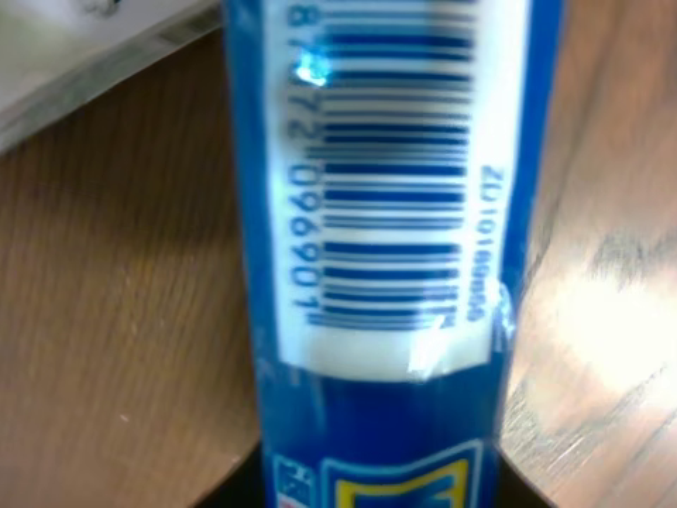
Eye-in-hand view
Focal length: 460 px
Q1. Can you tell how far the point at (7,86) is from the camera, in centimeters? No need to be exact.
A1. 11

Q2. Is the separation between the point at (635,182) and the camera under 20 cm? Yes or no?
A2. Yes

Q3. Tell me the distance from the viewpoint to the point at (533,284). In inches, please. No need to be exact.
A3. 6

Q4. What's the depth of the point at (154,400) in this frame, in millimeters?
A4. 159

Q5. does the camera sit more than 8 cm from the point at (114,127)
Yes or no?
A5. Yes

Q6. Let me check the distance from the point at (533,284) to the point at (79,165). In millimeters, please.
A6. 142

